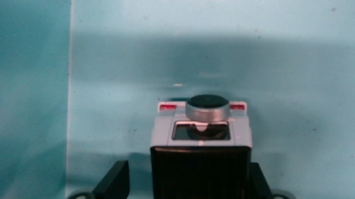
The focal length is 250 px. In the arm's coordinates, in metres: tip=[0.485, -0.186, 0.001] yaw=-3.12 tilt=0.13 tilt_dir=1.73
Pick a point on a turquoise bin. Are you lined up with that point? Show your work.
Turquoise bin: pixel (267, 24)
Going straight down, the gripper lands at: (189, 172)
Offset right in the image ≈ 0.047 m
Offset up in the image ≈ 0.095 m
Image right, in the arm's axes = (cos(yaw), sin(yaw)) = (cos(-3.12), sin(-3.12)) = (-1.000, -0.022)
Image up, in the arm's axes = (-sin(yaw), cos(yaw)) = (0.022, -1.000)
Move = offset right * image right + offset up * image up = 0.047 * (-1.000, -0.022) + 0.095 * (0.022, -1.000) = (-0.045, -0.096) m
New position = tip + move = (0.485, -0.186) + (-0.045, -0.096) = (0.440, -0.282) m
Distance to move = sqrt((-0.045)^2 + (-0.096)^2) = 0.106 m
Lined up (within 0.02 m)? 0.106 >= 0.02, so no
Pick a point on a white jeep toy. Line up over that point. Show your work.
White jeep toy: pixel (200, 139)
Going straight down, the gripper lands at: (189, 172)
Offset right in the image ≈ 0.007 m
Offset up in the image ≈ 0.046 m
Image right, in the arm's axes = (cos(yaw), sin(yaw)) = (cos(-3.12), sin(-3.12)) = (-1.000, -0.022)
Image up, in the arm's axes = (-sin(yaw), cos(yaw)) = (0.022, -1.000)
Move = offset right * image right + offset up * image up = 0.007 * (-1.000, -0.022) + 0.046 * (0.022, -1.000) = (-0.006, -0.046) m
New position = tip + move = (0.485, -0.186) + (-0.006, -0.046) = (0.479, -0.232) m
Distance to move = sqrt((-0.006)^2 + (-0.046)^2) = 0.046 m
Lined up before the move (within 0.02 m)? 0.046 >= 0.02, so no
